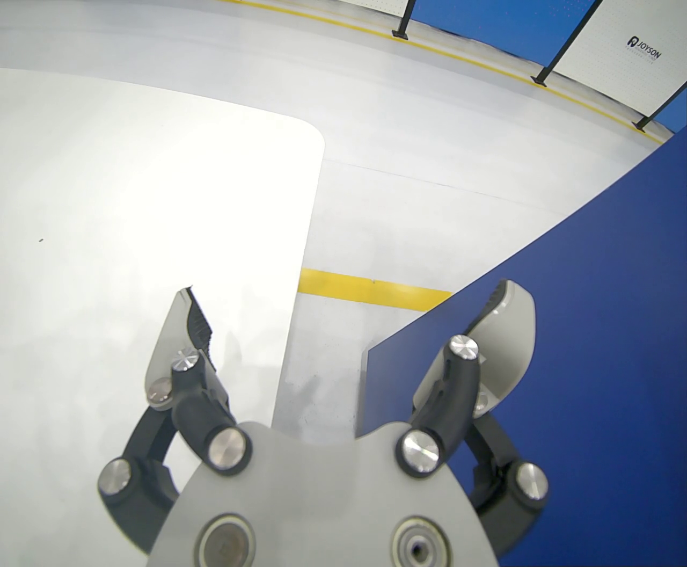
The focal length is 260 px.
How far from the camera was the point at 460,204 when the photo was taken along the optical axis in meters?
1.210

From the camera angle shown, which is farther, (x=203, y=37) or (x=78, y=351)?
(x=203, y=37)

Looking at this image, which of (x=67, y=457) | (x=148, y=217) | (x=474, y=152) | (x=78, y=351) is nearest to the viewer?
(x=67, y=457)

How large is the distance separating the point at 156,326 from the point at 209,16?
2.417 meters

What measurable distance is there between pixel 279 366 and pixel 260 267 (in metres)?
0.091

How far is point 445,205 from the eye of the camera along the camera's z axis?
1.186 m

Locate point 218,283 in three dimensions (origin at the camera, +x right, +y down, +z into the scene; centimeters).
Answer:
(-10.4, 1.0, 22.2)

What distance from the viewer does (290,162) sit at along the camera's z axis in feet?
1.011

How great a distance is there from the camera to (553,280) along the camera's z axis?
0.712 feet

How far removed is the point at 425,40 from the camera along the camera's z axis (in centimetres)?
204.8

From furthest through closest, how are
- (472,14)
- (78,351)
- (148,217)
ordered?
(472,14) → (148,217) → (78,351)

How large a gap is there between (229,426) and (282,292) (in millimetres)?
170

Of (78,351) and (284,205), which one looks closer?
(78,351)

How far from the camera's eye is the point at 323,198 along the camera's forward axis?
1070 mm

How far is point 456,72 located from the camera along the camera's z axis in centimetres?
189.8

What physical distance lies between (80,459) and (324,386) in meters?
0.662

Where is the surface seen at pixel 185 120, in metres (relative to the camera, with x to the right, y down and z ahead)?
(-0.188, -0.187, 0.308)

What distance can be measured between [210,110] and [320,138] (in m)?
0.146

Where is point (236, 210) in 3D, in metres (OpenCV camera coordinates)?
(-0.104, -0.062, 0.261)

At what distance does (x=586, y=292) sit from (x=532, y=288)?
5.4 cm

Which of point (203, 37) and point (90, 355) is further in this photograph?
point (203, 37)

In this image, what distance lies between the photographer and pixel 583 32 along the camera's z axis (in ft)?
5.916

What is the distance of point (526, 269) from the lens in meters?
0.251
